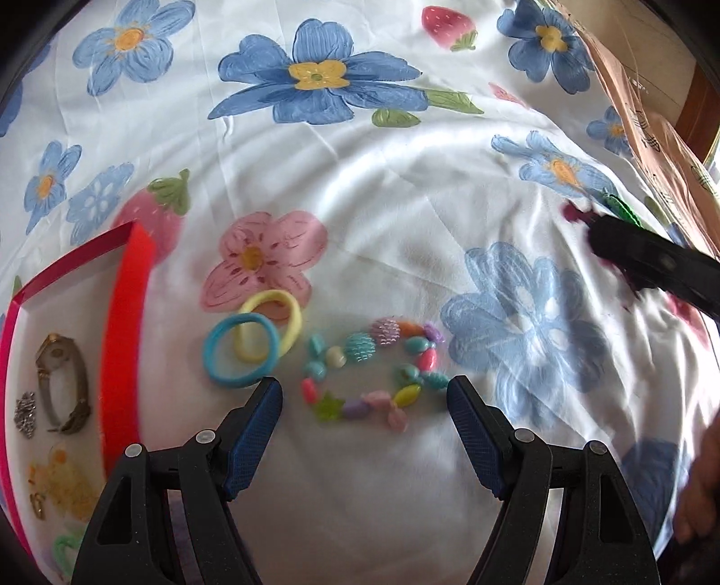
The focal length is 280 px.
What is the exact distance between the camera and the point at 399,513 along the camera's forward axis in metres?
0.089

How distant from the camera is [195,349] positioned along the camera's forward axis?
0.122 metres

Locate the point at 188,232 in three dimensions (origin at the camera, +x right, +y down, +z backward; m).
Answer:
(-0.124, -0.053, -0.162)

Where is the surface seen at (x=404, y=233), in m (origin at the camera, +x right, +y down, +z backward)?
(0.023, -0.043, -0.154)

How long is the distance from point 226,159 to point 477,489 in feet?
0.914

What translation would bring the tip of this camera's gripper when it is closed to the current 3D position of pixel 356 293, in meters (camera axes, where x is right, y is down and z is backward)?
(-0.004, -0.042, -0.008)

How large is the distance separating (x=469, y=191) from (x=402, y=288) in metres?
0.094

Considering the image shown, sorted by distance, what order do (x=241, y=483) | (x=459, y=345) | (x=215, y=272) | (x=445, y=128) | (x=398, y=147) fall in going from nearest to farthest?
(x=241, y=483)
(x=459, y=345)
(x=215, y=272)
(x=398, y=147)
(x=445, y=128)

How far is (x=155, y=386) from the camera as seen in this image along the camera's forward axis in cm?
10.8

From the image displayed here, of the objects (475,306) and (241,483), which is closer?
(241,483)

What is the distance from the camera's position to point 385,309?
0.134m

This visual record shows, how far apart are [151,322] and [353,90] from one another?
320 mm

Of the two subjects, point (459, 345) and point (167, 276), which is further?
point (167, 276)

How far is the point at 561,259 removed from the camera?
0.152 metres

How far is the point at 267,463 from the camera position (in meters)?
0.098

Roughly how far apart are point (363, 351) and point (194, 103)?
37.0cm

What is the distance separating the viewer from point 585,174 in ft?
0.707

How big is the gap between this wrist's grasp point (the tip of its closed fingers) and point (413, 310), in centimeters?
4.1

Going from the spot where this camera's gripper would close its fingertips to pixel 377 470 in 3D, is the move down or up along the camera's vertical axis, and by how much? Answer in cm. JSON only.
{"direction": "down", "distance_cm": 3.1}

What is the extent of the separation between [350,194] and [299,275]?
0.214 feet

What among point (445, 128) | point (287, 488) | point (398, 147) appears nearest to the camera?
point (287, 488)

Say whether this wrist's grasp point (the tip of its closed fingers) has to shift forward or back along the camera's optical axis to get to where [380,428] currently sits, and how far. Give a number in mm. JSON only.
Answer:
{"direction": "back", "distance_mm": 22}

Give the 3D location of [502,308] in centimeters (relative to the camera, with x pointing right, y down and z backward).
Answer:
(7.4, 0.0, -13.6)

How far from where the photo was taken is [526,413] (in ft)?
0.362

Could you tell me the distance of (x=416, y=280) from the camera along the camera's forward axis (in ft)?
0.465

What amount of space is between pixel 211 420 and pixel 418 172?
7.80 inches

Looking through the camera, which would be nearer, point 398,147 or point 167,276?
point 167,276
